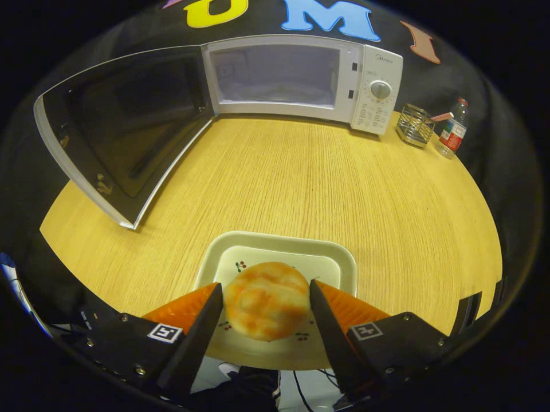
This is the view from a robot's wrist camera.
### Need depth of the spot at pixel column 220, row 264 from the camera. In m, please. Leave out the unit.
0.184

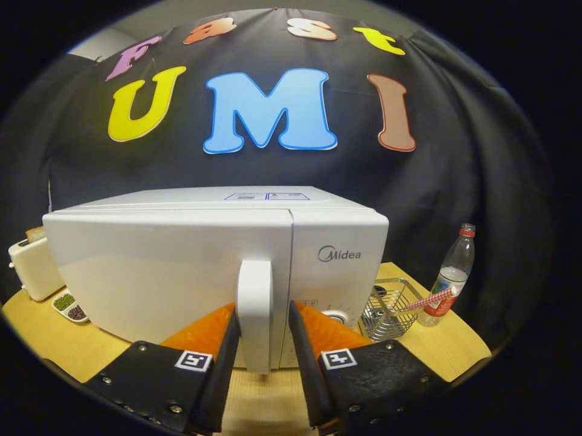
### Need depth of the spot at pixel column 263, row 172 from the camera. In m, please. Leave out the unit.
0.490

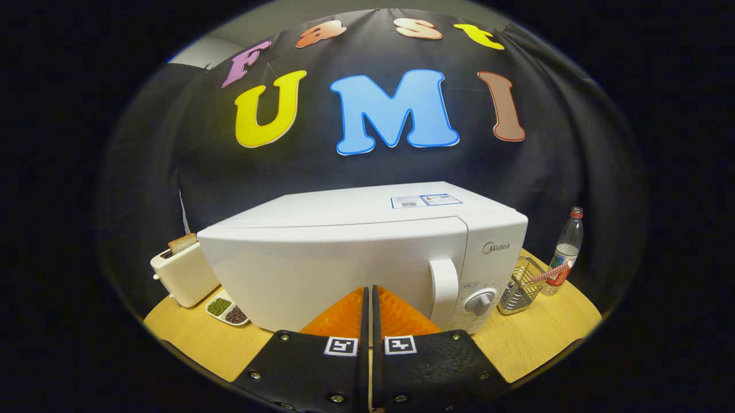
### Need depth of the white microwave at column 356, row 252 from the camera. In m, please. Leave out the unit.
0.142

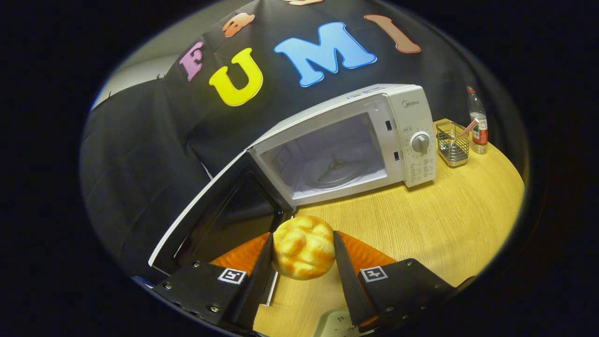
### Need depth of the spot at pixel column 374, row 244 from the camera. In m, please. Leave out the unit.
0.236

